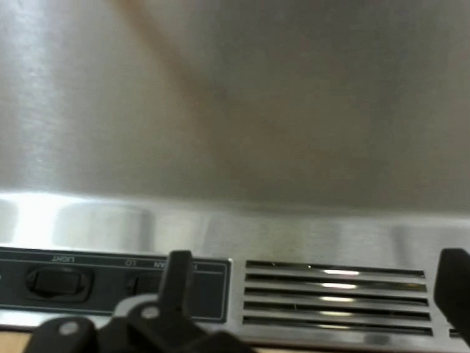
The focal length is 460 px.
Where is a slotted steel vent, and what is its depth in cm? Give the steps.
Position in the image: (300, 296)
Opposite edges: (244, 292), (428, 303)
Size in the image = sqrt((428 - 244)^2 + (303 - 292)^2) = 184 px
True size ≈ 8.1 cm
Depth = focal length * true size / size in the image = 460 * 8.1 / 184 = 20.2 cm
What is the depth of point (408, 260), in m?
0.21
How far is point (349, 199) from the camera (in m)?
0.21
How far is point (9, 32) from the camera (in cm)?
17.0
